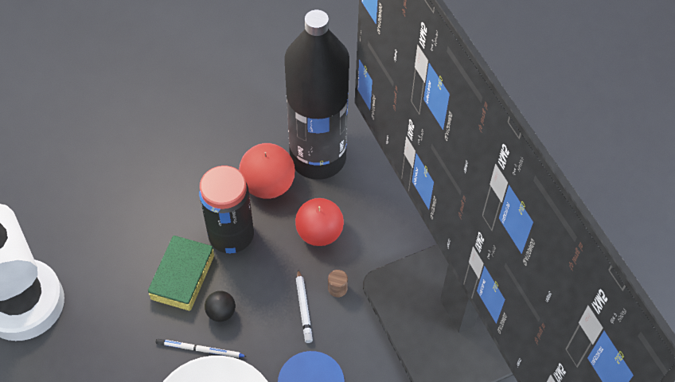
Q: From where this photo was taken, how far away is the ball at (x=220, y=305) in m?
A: 1.30
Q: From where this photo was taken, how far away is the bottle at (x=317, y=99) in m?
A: 1.29
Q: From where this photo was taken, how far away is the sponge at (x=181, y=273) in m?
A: 1.34
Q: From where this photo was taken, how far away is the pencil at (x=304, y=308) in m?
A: 1.33
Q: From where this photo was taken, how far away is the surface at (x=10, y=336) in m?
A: 1.30
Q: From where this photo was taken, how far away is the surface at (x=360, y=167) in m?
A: 1.47
